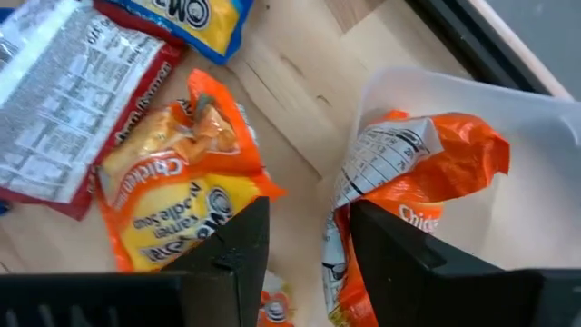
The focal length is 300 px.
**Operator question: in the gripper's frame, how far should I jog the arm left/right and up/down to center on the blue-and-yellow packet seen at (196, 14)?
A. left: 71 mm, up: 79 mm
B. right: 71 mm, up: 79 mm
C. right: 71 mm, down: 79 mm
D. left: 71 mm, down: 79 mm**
A

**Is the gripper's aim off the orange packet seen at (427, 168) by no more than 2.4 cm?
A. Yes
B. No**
B

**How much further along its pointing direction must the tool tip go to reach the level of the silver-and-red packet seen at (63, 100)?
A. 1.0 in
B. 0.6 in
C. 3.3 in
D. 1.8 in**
C

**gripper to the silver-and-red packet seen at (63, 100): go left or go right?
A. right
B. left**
B

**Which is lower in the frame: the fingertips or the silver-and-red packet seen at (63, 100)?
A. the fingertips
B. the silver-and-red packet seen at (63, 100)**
A

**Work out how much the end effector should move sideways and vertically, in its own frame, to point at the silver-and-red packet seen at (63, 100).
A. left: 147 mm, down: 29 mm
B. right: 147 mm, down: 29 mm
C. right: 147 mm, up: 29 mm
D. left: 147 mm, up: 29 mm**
D

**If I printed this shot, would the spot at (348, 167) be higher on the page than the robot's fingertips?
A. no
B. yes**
B

